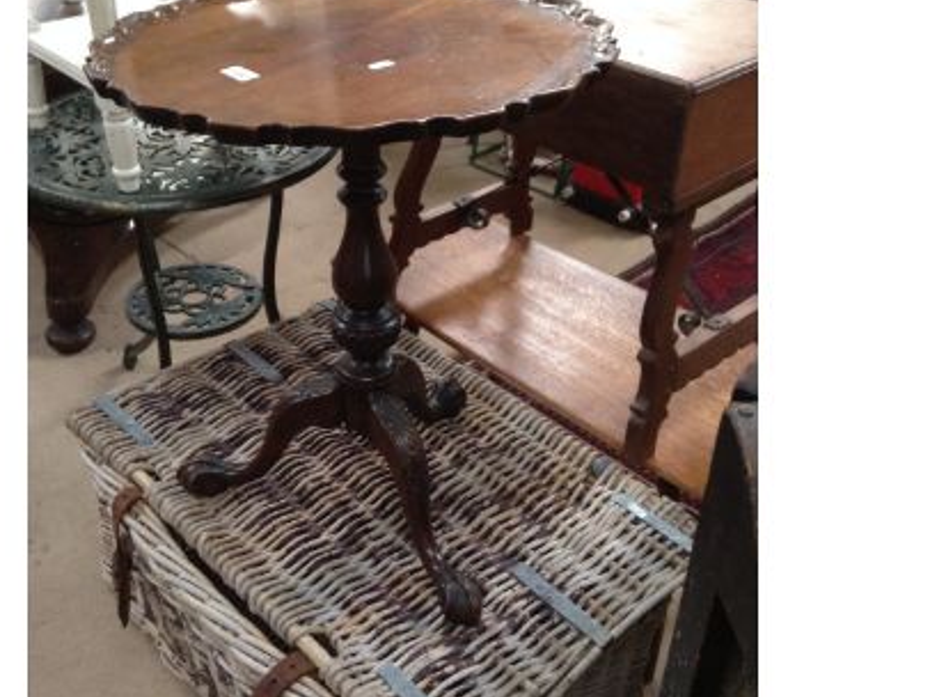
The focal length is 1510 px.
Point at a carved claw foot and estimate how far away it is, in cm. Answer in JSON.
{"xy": [276, 439], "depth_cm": 168.2}
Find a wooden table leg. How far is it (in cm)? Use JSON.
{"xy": [658, 335], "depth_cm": 177.2}
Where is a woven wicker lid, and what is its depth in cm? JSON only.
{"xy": [367, 565], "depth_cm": 160.4}
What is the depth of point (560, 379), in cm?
203.7
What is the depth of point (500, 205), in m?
2.28
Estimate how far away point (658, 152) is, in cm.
164.5
